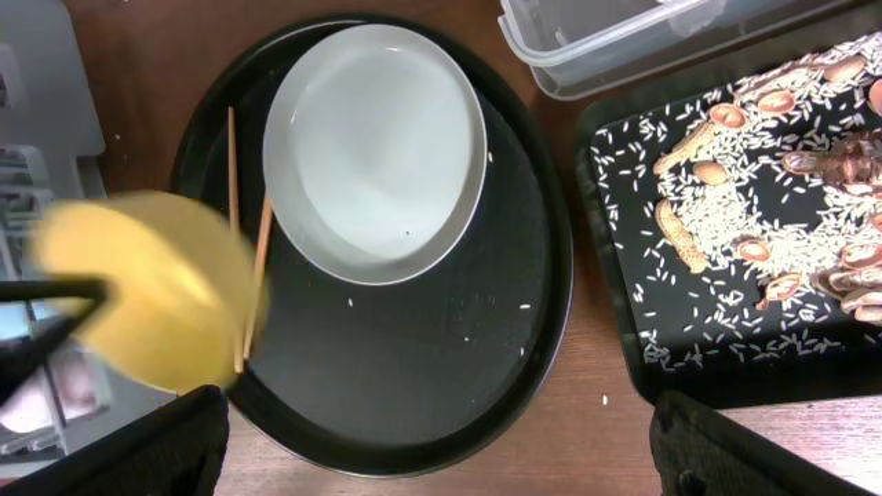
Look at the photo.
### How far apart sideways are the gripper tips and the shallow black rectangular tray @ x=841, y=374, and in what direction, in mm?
Right: 221 millimeters

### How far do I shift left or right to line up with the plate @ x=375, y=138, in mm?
Left: 49 millimeters

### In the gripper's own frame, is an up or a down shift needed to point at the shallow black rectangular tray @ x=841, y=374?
Down

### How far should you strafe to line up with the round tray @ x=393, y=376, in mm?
Left: 37 millimeters

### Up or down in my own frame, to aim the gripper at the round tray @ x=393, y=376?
Down

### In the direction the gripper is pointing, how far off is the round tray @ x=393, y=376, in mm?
215 millimeters

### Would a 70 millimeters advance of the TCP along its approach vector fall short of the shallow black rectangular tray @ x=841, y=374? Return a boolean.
True

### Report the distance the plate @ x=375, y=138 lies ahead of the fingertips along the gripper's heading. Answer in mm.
275 millimeters

